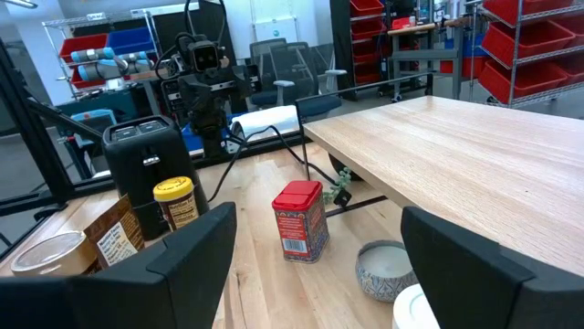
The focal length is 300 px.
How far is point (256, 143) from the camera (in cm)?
81.0
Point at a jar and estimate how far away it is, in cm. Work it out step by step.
Pixel: (173, 190)
Opposite edges: (161, 209), (192, 193)
Apparent span = √((192 - 161)² + (209 - 193)²) = 35 px
Physical span ≈ 4.2 cm
Distance = focal length × physical span / apparent span = 300 × 4.2 / 35 = 36.0 cm
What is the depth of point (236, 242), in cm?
42.3
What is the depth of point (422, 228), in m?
0.09
